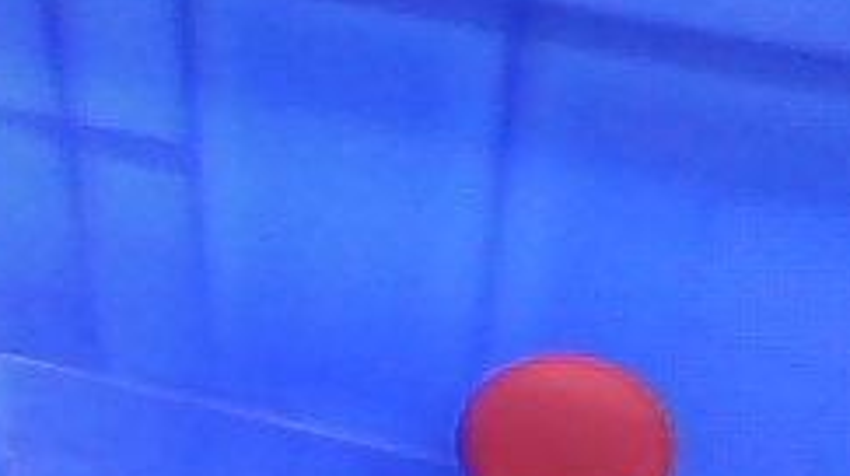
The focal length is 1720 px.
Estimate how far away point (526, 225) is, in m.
0.338
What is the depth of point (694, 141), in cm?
30.9
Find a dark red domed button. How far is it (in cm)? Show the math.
Location: (561, 442)
Endpoints: (459, 444), (669, 444)
Span in the image = 669 − 459 = 210 px
True span ≈ 3.7 cm
Depth = focal length × true span / span in the image = 1720 × 3.7 / 210 = 30.3 cm
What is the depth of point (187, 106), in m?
0.345
